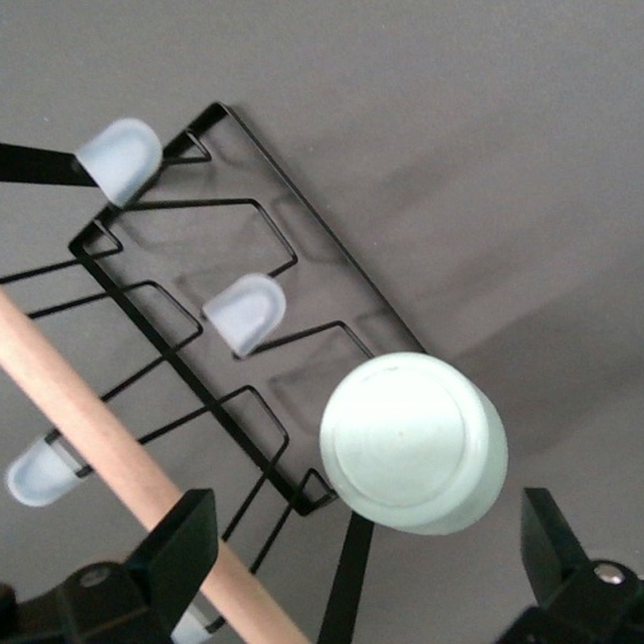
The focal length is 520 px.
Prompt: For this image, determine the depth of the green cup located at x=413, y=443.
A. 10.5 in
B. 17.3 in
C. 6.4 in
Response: C. 6.4 in

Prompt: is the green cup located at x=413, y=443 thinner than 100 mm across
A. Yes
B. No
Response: A. Yes

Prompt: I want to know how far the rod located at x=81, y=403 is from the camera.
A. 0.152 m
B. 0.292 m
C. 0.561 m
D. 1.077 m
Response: A. 0.152 m

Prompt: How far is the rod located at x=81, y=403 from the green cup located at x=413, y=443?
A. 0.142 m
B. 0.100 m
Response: B. 0.100 m

